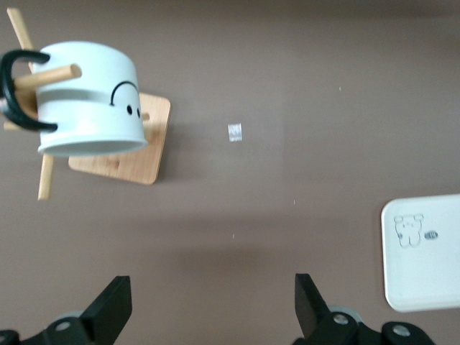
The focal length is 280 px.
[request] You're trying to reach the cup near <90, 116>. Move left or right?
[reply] Left
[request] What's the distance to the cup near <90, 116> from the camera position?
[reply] About 9.2 inches
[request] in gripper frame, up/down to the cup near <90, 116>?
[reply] 4.2 inches up
